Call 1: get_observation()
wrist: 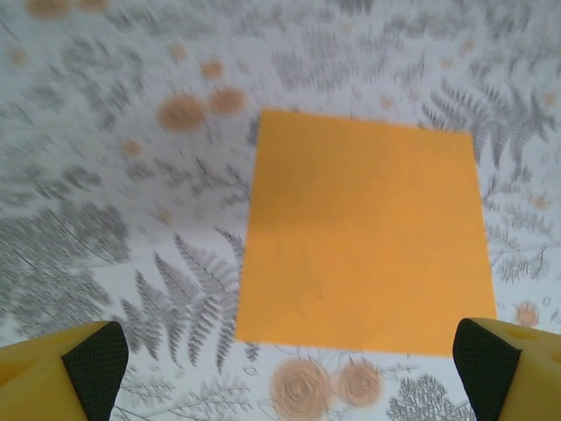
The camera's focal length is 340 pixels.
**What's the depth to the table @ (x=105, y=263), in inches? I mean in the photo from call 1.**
9.7 inches.

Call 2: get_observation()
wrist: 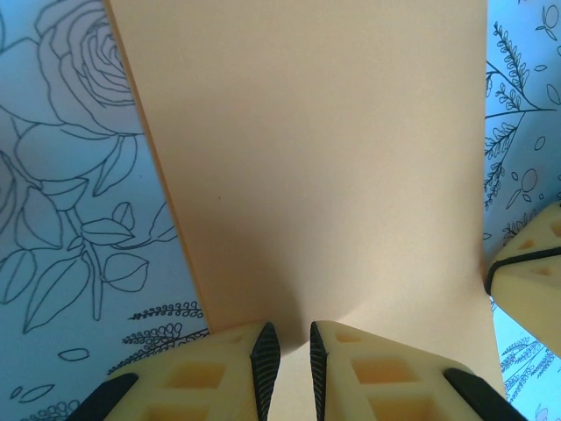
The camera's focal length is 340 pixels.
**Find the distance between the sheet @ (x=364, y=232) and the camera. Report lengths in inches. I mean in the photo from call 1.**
10.8 inches.

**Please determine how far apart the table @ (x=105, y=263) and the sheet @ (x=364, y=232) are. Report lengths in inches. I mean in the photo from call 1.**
7.8 inches.

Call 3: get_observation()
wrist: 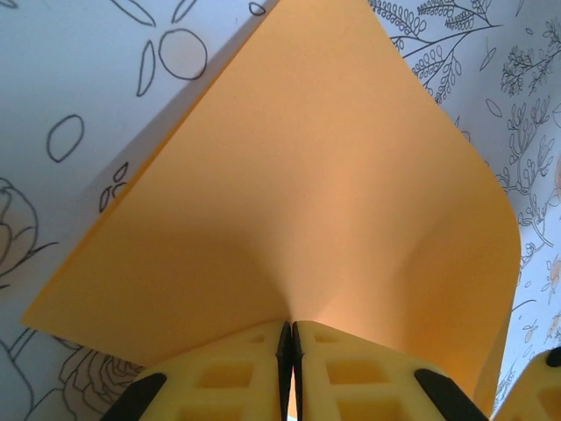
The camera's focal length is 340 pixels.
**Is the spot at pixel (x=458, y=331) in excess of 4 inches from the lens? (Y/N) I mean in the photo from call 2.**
Y.

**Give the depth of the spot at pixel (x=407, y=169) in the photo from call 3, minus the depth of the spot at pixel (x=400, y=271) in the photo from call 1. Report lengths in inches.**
-6.2 inches.

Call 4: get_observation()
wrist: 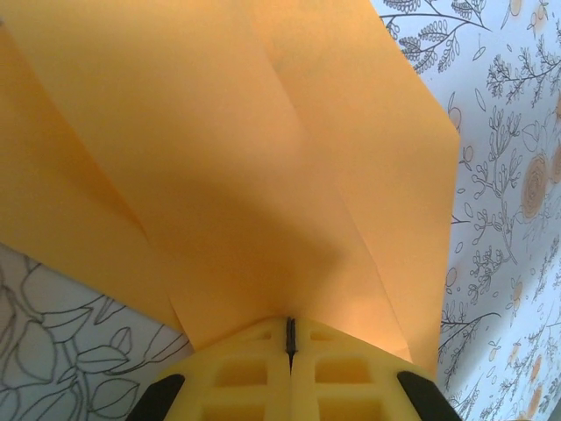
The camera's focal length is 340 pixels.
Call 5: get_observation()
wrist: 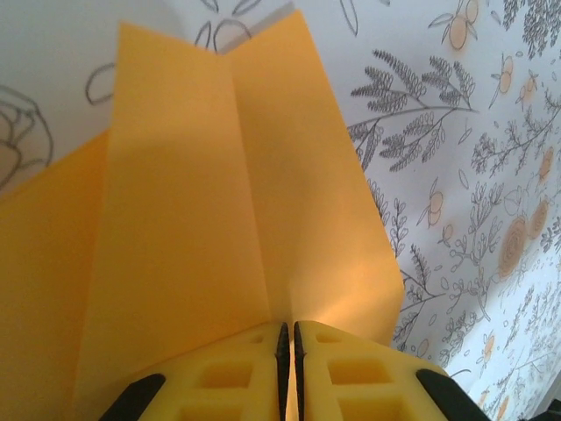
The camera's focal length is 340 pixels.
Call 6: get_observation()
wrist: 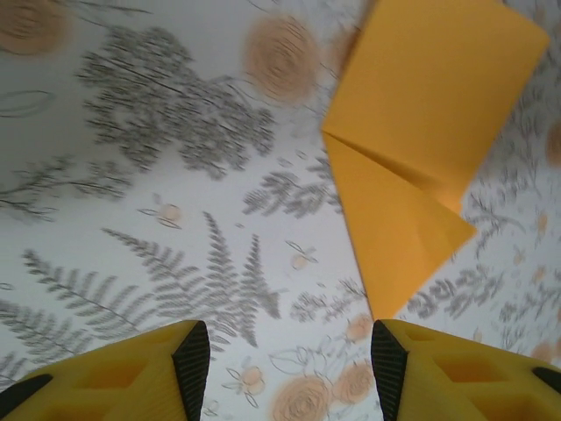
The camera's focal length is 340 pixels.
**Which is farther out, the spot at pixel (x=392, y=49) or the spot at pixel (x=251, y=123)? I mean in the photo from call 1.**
The spot at pixel (x=392, y=49).

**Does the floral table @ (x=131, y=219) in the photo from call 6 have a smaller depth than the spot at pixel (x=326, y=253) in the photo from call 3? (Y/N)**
N.

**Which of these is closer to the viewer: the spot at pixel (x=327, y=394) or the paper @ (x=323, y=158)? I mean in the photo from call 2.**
The spot at pixel (x=327, y=394).

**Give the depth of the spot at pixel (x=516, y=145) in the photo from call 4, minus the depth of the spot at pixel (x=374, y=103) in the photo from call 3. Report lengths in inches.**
3.2 inches.

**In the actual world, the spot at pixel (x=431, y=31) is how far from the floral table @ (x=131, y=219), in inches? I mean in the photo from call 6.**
7.0 inches.

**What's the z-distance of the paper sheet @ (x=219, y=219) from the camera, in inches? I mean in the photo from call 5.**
2.9 inches.

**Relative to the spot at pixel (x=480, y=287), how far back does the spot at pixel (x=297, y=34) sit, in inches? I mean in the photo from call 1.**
2.9 inches.

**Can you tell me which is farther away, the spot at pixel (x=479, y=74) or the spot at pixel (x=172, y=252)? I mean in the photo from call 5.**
The spot at pixel (x=479, y=74).

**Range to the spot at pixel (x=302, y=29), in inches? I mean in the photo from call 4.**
3.3 inches.

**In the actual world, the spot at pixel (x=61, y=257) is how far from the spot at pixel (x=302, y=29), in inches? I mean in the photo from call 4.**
2.9 inches.

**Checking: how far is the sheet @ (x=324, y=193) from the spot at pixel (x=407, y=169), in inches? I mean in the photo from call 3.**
1.3 inches.

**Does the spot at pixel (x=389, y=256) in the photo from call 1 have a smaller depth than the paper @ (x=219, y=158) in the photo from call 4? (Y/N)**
N.

